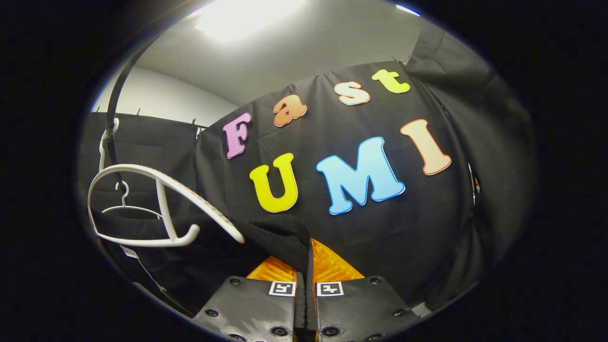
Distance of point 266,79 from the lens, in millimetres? about 2011 mm
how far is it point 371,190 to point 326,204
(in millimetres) about 198 mm
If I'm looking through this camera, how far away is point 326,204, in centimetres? about 62.7 cm
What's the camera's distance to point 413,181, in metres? about 0.496 m
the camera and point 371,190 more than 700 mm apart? no
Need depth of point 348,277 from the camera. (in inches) about 2.9 in
